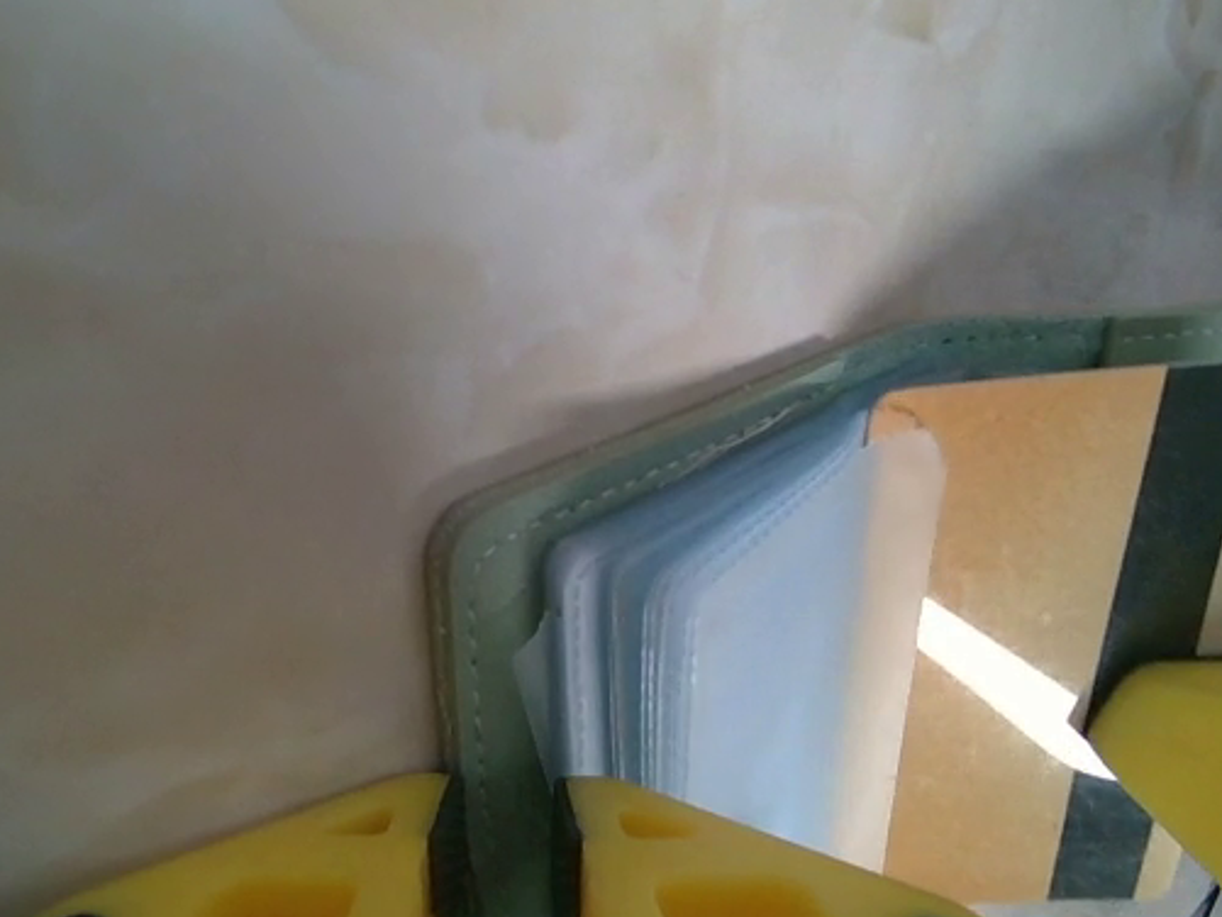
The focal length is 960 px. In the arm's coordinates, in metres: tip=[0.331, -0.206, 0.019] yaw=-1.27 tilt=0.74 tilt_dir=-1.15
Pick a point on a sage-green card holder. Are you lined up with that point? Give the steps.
Sage-green card holder: at (493, 608)
Where the gripper would land if lowered vertically: (509, 819)
Gap right in the image: about -0.001 m
Gap up in the image: about 0.023 m
Image right, in the arm's axes = (cos(yaw), sin(yaw)) = (cos(-1.27), sin(-1.27)) = (0.296, -0.955)
Image up, in the arm's axes = (-sin(yaw), cos(yaw)) = (0.955, 0.296)
Move = gap right * image right + gap up * image up = -0.001 * (0.296, -0.955) + 0.023 * (0.955, 0.296) = (0.022, 0.008) m
Goal = tip + move = (0.331, -0.206) + (0.022, 0.008) = (0.353, -0.198) m
Distance to move = sqrt(0.022^2 + 0.008^2) = 0.023 m
Lined up (within 0.02 m)? 0.023 >= 0.02, so no
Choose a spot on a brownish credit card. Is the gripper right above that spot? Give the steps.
Brownish credit card: at (1018, 608)
Where the gripper would land if lowered vertically: (509, 819)
Gap right in the image: about 0.072 m
Gap up in the image: about 0.004 m
Image right, in the arm's axes = (cos(yaw), sin(yaw)) = (cos(-1.27), sin(-1.27)) = (0.296, -0.955)
Image up, in the arm's axes = (-sin(yaw), cos(yaw)) = (0.955, 0.296)
Move = gap right * image right + gap up * image up = 0.072 * (0.296, -0.955) + 0.004 * (0.955, 0.296) = (0.025, -0.068) m
Goal = tip + move = (0.331, -0.206) + (0.025, -0.068) = (0.356, -0.274) m
Distance to move = sqrt(0.025^2 + (-0.068)^2) = 0.072 m
Lined up (within 0.02 m)? 0.072 >= 0.02, so no
